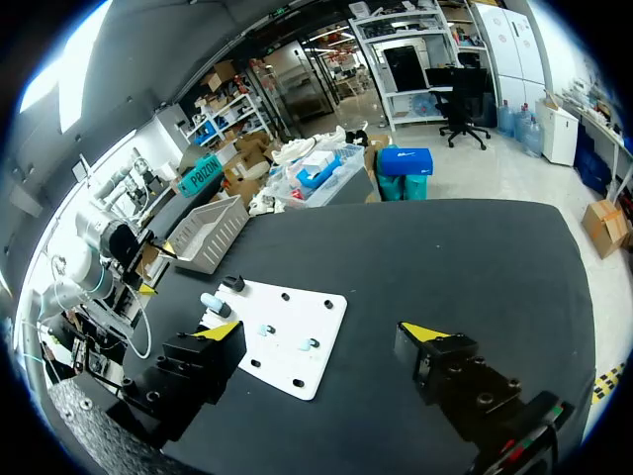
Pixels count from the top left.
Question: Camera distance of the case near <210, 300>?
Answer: 337 mm.

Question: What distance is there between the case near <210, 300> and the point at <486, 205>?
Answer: 547 mm.

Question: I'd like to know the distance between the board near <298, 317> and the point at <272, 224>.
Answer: 296 mm.

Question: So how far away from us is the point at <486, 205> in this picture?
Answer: 298 mm.

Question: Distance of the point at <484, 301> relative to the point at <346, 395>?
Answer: 216 mm.

